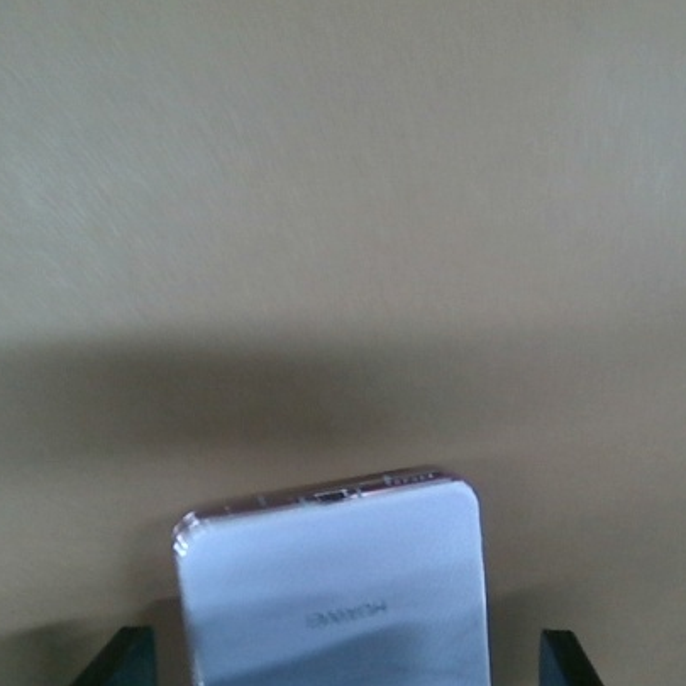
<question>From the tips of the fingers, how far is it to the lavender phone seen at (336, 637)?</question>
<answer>About 2 centimeters.</answer>
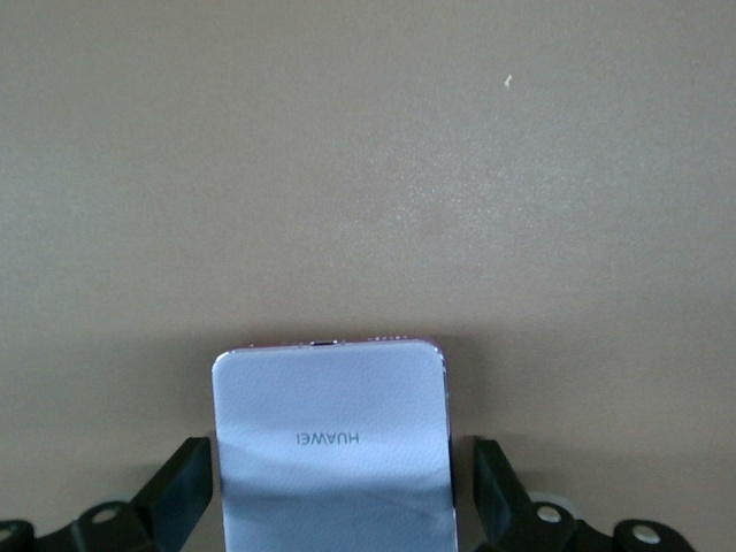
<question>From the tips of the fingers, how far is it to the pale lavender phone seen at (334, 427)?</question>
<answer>About 3 centimeters.</answer>
